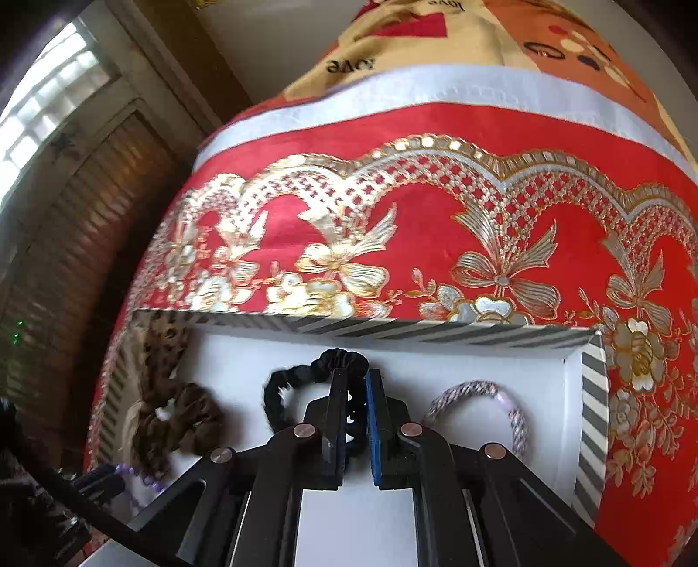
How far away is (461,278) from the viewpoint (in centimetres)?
14.8

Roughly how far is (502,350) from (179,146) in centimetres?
63.4

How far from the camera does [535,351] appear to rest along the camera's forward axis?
0.103m

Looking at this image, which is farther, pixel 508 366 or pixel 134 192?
pixel 134 192

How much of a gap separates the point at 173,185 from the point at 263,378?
0.512 m

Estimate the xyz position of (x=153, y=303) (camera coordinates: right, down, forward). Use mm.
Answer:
(-225, -7, 247)

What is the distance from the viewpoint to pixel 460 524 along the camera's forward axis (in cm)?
4.1

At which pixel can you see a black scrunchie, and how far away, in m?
[301, 375], 0.139 m

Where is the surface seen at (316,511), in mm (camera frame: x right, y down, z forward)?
(-18, 105, 111)

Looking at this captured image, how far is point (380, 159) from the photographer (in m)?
0.171

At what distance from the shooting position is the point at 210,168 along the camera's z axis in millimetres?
257

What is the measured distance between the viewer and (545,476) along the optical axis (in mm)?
83

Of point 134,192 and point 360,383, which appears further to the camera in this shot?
point 134,192

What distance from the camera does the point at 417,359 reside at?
130mm

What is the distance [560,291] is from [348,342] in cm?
12.7

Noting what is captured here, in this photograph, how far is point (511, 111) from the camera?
0.426 ft

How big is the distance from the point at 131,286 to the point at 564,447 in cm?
46.9

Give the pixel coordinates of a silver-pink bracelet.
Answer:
[480,401]

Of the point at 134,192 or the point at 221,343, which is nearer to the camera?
the point at 221,343
